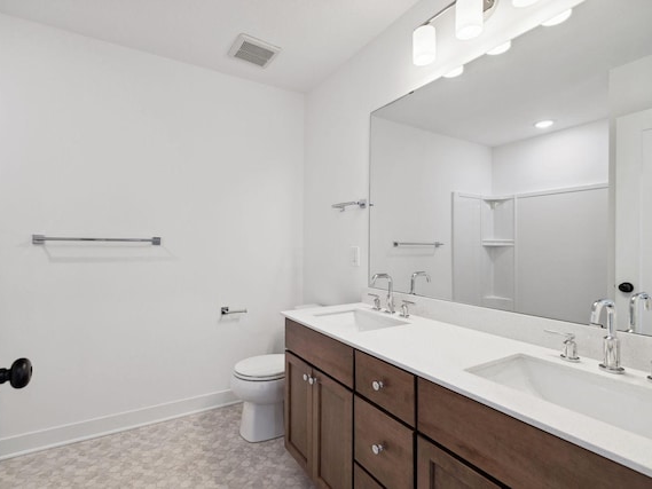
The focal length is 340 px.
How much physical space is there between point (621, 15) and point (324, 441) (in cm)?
188

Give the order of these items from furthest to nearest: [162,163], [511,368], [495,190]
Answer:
[162,163] → [495,190] → [511,368]

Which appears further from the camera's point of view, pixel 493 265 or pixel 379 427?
pixel 493 265

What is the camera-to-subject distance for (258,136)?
266cm

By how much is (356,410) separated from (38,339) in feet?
6.28

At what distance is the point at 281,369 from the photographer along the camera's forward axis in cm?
205

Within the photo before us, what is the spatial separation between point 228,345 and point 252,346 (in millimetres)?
192

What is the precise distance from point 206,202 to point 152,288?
701 millimetres

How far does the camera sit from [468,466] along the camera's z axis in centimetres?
85

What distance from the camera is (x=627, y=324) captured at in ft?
3.47

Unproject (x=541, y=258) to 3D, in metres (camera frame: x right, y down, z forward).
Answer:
(0.83, 0.05, 1.30)

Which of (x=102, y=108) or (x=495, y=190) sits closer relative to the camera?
(x=495, y=190)

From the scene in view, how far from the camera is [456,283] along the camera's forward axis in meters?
1.62

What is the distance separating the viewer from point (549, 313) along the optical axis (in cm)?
124

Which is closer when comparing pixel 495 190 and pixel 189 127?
pixel 495 190

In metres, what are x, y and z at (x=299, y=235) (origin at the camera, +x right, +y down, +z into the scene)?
(-0.23, -0.08, 2.86)

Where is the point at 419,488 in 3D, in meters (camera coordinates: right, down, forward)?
(0.27, 0.71, 0.98)

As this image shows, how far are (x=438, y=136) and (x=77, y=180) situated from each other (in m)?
2.13

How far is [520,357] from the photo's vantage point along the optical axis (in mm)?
1137

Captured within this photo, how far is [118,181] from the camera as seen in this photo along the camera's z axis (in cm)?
216

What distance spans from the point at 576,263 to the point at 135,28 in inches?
101

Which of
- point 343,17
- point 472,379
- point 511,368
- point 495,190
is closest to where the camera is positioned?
point 472,379

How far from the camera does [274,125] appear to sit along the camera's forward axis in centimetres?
273
